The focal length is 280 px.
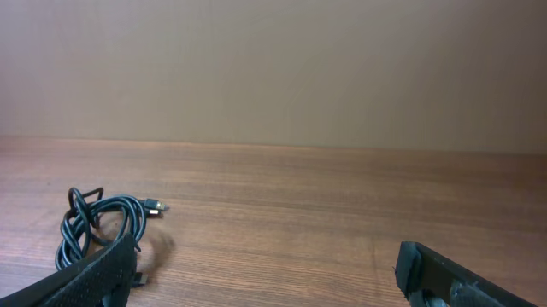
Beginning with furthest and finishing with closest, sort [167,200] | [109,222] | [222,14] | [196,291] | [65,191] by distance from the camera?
[222,14], [65,191], [167,200], [109,222], [196,291]

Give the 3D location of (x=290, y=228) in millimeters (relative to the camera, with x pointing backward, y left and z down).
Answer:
(-381, -27, 105)

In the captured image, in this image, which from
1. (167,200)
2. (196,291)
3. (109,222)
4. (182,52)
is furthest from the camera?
(182,52)

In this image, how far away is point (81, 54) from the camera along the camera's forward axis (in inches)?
24.16

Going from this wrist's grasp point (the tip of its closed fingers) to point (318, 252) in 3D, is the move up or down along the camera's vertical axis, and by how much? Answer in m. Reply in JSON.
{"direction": "down", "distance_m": 0.088}

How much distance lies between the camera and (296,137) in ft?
2.060

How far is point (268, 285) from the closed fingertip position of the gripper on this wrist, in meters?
0.232

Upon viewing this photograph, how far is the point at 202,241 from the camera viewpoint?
36.3cm

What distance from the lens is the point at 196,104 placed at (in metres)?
0.627

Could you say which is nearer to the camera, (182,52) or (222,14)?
(222,14)

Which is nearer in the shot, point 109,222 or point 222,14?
point 109,222

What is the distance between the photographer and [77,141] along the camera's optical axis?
2.279 feet

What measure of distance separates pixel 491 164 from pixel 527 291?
12.37 inches

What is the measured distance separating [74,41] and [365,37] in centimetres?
61.5

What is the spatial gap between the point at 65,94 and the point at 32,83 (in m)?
0.083

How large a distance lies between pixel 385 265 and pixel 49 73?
797mm

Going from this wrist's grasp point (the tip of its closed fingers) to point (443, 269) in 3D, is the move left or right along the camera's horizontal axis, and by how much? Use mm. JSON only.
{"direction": "right", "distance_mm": 47}

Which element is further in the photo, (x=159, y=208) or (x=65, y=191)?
(x=65, y=191)

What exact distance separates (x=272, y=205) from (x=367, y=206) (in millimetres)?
144

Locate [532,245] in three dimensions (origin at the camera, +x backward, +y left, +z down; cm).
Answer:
(-34.1, -32.5, 11.5)

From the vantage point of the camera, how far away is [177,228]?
1.269 feet

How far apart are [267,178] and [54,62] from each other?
570 millimetres

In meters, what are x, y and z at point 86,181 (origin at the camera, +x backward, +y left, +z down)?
(-0.512, 0.342, 0.053)

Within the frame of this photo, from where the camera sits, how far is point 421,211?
0.406m

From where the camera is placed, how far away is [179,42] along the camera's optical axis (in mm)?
572

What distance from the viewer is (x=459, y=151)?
22.83 inches

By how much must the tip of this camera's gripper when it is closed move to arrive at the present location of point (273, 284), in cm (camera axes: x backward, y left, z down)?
(-20.5, -0.4, 10.8)
